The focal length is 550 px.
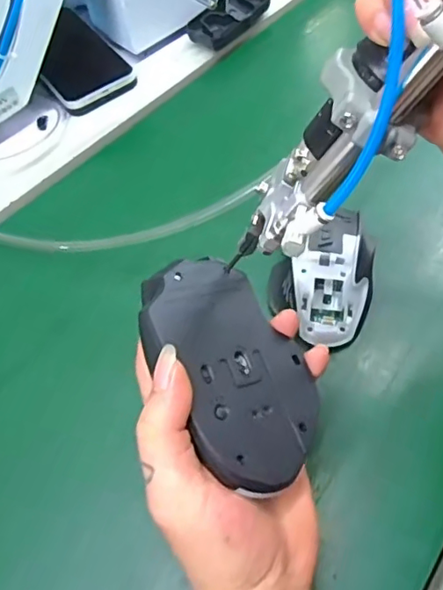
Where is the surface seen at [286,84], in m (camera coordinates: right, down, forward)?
(0.074, -0.242, 0.590)

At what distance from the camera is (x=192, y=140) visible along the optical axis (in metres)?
0.56

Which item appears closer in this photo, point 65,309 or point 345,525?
point 345,525

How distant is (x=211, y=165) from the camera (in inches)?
22.07

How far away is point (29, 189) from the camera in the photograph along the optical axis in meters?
0.50

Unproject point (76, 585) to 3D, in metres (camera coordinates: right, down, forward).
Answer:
(-0.076, 0.148, 0.364)

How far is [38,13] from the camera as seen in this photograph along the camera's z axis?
0.45m

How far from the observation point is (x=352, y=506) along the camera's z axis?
1.225 ft

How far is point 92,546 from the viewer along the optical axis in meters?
0.37

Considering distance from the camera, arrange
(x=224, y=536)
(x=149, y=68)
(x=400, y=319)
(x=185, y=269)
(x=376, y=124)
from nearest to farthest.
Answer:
(x=376, y=124) → (x=224, y=536) → (x=185, y=269) → (x=400, y=319) → (x=149, y=68)

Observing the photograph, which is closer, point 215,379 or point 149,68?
point 215,379

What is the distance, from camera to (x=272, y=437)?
278 mm

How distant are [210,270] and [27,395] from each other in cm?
17.4

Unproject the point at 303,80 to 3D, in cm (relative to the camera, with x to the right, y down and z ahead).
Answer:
(9.5, -25.0, 59.4)

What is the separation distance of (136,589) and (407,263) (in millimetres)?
270

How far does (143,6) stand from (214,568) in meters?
0.52

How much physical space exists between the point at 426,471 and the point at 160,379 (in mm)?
217

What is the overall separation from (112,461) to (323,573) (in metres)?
0.14

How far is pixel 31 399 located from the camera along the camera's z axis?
409 mm

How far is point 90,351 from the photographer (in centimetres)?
42.2

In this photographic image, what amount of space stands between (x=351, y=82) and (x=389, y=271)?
0.859 feet

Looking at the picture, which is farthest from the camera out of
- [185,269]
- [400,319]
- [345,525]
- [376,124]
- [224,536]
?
[400,319]
